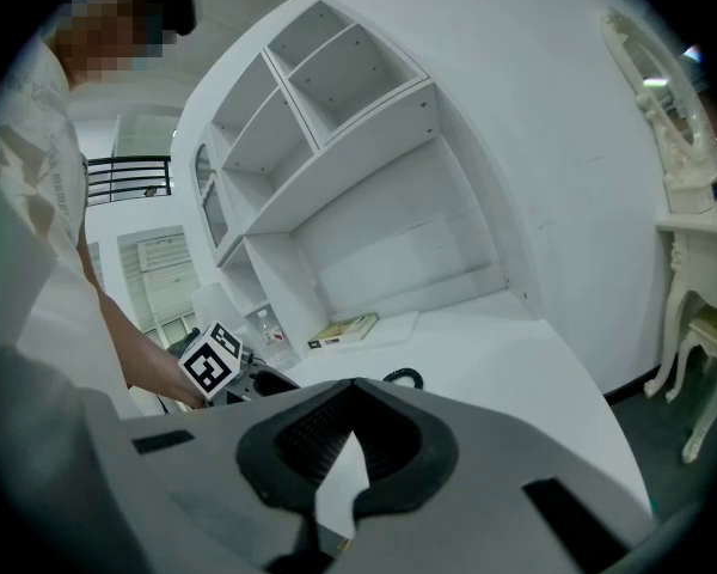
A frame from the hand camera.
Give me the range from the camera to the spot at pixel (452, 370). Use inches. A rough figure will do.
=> 11
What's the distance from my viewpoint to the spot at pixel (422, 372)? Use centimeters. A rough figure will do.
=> 31
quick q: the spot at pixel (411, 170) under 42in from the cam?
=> yep
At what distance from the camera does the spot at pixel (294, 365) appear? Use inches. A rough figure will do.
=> 23
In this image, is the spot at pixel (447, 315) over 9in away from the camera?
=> yep
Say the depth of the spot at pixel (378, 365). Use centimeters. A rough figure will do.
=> 40
